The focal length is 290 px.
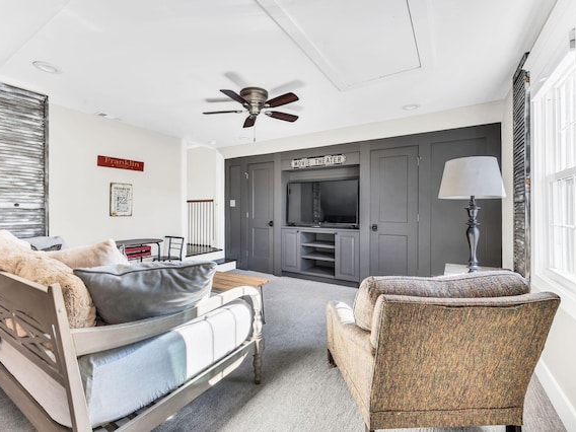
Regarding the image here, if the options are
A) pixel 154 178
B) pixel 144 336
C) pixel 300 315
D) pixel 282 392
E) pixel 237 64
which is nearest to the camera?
pixel 144 336

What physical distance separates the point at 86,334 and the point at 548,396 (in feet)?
8.52

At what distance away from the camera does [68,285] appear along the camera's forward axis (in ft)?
3.33

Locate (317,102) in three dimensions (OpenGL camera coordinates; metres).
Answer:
(0.37, 1.41, -3.60)

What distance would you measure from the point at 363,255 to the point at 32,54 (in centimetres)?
443

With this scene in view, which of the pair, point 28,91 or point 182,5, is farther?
point 28,91

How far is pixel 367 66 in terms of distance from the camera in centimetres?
271

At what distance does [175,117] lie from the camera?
407 cm

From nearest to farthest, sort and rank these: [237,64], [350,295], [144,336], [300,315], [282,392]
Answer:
[144,336] → [282,392] → [237,64] → [300,315] → [350,295]

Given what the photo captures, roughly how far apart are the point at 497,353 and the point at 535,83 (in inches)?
80.9

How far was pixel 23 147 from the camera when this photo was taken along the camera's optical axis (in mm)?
3242

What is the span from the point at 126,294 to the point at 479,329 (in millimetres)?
1377

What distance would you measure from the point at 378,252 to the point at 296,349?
244cm

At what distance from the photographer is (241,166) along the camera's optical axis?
5747mm

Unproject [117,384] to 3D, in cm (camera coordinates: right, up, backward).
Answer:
(-65, -64, -107)

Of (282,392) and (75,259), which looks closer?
(75,259)

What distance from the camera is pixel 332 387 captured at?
1859 millimetres

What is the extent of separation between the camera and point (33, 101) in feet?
10.8

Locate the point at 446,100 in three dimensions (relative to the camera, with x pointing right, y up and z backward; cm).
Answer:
(194, 141, -357)

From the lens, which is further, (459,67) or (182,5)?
(459,67)

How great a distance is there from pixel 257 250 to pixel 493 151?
3994mm

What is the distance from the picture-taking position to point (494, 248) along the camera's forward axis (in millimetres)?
3602

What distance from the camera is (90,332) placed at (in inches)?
39.4
